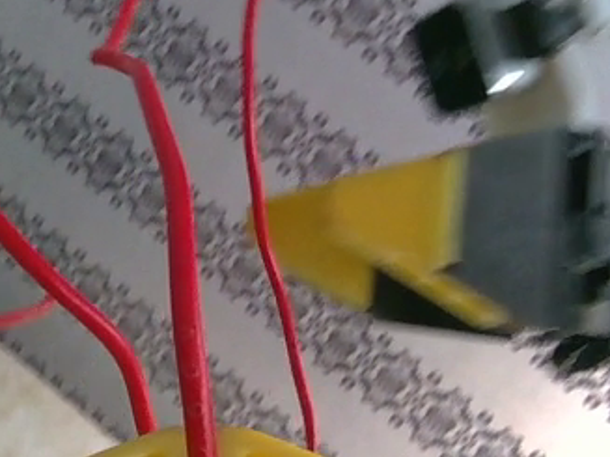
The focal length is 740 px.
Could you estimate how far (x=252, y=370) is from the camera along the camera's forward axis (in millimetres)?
762

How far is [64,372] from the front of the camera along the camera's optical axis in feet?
2.581

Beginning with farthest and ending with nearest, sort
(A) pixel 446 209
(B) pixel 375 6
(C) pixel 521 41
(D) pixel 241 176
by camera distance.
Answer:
(D) pixel 241 176 → (B) pixel 375 6 → (C) pixel 521 41 → (A) pixel 446 209

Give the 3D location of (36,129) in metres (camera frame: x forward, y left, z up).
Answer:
(0.741, 0.283, 0.104)

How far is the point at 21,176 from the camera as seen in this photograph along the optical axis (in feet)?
2.472

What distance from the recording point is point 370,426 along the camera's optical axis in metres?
0.758

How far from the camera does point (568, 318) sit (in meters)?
0.221

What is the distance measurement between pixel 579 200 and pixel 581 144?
0.055 ft

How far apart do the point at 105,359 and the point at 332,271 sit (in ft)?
1.794

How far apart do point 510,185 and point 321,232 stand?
9.5 centimetres

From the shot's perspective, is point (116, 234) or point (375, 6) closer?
point (375, 6)

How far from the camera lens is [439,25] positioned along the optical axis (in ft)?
0.949

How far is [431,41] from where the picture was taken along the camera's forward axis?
0.965 ft

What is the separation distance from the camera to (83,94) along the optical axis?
72.8cm

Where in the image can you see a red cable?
(174, 174)

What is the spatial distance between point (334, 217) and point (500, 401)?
575 mm

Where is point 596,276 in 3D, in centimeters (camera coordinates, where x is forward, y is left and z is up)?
(23.8, -8.7, -1.4)

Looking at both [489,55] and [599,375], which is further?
[599,375]
